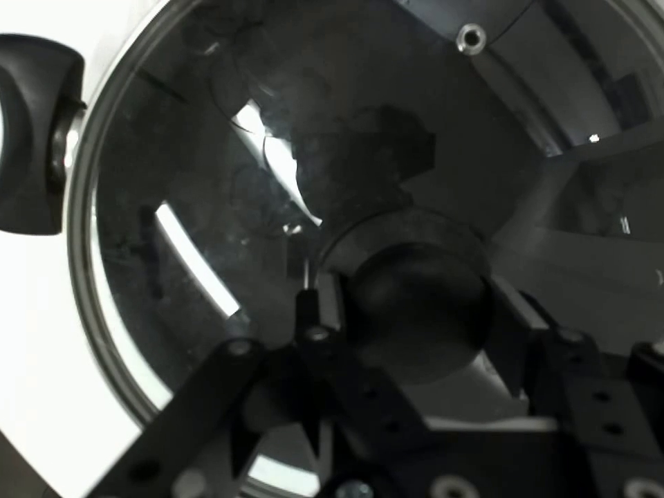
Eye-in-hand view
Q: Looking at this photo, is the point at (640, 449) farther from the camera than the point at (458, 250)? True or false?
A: false
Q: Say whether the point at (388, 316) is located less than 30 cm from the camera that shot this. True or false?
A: true
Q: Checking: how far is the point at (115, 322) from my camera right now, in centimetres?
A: 21.0
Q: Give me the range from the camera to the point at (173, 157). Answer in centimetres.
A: 20.6
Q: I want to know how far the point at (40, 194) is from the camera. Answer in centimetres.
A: 21.2
